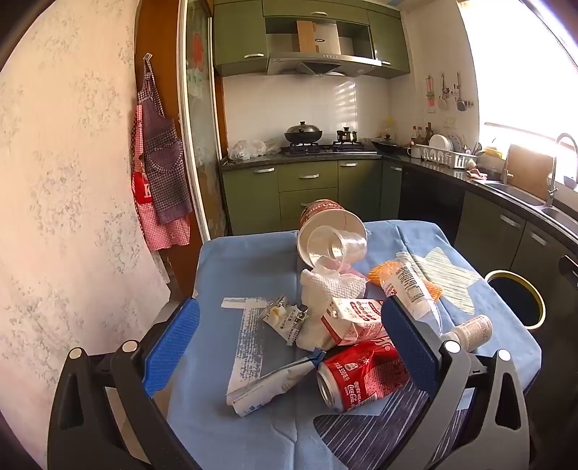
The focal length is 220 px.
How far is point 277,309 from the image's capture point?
12.60 inches

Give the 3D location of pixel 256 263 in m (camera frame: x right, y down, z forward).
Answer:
(-0.066, 0.055, 0.486)

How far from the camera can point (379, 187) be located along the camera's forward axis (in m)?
1.713

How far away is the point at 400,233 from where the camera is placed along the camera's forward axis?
52.3cm

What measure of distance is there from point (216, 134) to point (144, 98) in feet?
2.642

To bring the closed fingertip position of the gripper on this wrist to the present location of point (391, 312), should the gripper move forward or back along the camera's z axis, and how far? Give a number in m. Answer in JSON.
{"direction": "back", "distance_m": 0.040}

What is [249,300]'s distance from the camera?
384mm

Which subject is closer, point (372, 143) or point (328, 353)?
point (328, 353)

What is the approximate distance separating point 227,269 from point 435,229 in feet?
1.840

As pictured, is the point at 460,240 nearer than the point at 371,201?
Yes

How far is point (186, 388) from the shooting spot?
0.736 feet

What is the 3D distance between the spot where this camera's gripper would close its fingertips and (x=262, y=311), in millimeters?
248

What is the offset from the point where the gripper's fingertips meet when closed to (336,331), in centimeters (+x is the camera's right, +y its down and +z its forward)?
(5.8, 7.3, 10.7)

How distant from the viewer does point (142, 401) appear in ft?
0.132

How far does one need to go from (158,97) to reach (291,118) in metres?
1.342

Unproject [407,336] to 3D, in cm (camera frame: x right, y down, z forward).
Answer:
(4.9, 4.0, 7.4)

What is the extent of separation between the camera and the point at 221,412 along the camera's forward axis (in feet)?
0.648

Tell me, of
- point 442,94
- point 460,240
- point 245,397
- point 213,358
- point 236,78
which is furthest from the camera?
point 236,78

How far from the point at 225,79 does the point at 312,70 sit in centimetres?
79.8

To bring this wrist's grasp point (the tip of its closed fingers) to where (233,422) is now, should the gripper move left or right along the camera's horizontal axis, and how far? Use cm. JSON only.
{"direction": "left", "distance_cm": 6.1}

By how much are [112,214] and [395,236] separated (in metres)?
1.018

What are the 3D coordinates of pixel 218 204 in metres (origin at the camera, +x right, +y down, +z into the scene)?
(-0.469, -0.234, 1.481)

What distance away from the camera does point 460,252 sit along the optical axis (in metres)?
0.932

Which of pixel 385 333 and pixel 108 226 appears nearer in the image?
pixel 385 333

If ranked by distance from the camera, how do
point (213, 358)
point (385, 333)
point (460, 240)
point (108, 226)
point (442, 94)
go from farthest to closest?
1. point (442, 94)
2. point (460, 240)
3. point (108, 226)
4. point (213, 358)
5. point (385, 333)

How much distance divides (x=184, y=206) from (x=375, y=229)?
88.2cm

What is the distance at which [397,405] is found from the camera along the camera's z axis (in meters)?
0.184
